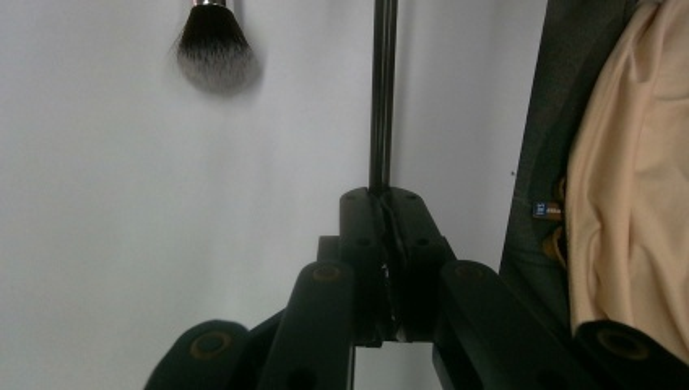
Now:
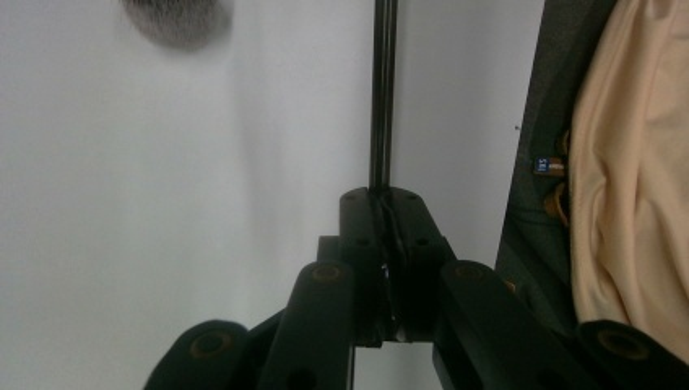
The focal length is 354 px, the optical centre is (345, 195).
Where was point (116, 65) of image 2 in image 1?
[162, 106]
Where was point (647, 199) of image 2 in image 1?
[640, 244]
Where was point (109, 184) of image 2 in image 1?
[145, 208]
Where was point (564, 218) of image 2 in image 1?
[562, 260]
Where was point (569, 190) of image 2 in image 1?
[566, 234]
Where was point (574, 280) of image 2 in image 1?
[573, 322]
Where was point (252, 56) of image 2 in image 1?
[279, 102]
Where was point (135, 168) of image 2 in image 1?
[169, 195]
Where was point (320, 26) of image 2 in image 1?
[340, 80]
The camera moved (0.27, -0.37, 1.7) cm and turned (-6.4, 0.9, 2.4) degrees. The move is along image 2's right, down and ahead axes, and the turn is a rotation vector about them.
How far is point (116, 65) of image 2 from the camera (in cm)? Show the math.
Same point in image 1: (162, 106)
Lens distortion: small
With the camera's turn undone = (162, 106) rotated by (6.4, -0.9, -2.4) degrees = (144, 70)
Shift in x = 144 - 116 = 28 px
Pixels from centre = 144 - 345 = -201 px
Depth = (focal length × move right - pixels from centre × move ahead) / shift = (354 × 0.27 - (-201) × 1.7) / 28 = (95.58 - (-341.7)) / 28 = 437.28 / 28 = 15.6 cm
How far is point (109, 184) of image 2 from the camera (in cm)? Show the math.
Same point in image 1: (145, 208)
Lens distortion: small
With the camera's turn undone = (145, 208) rotated by (6.4, -0.9, -2.4) degrees = (137, 177)
Shift in x = 137 - 109 = 28 px
Pixels from centre = 137 - 345 = -208 px
Depth = (focal length × move right - pixels from centre × move ahead) / shift = (354 × 0.27 - (-208) × 1.7) / 28 = (95.58 - (-353.6)) / 28 = 449.18 / 28 = 16.0 cm
